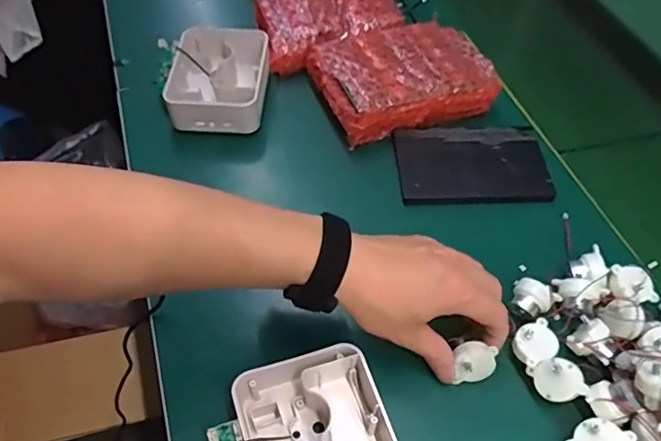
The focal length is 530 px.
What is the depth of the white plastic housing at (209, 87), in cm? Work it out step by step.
Opposite edges: (215, 27), (215, 133)
Physical size ≈ 11.8 cm
Apparent size = 133 - 27 = 106 px
Distance from the camera = focal length · physical size / apparent size = 530 · 11.8 / 106 = 59.0 cm
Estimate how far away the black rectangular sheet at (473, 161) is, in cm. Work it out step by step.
Opposite edges: (396, 165), (545, 162)
Physical size ≈ 15.4 cm
Apparent size = √((545 - 396)² + (165 - 162)²) = 149 px
Distance from the camera = focal length · physical size / apparent size = 530 · 15.4 / 149 = 54.8 cm
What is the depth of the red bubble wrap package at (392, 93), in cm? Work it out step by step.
Opposite edges: (326, 104), (490, 61)
Physical size ≈ 18.9 cm
Apparent size = √((490 - 326)² + (104 - 61)²) = 170 px
Distance from the camera = focal length · physical size / apparent size = 530 · 18.9 / 170 = 58.9 cm
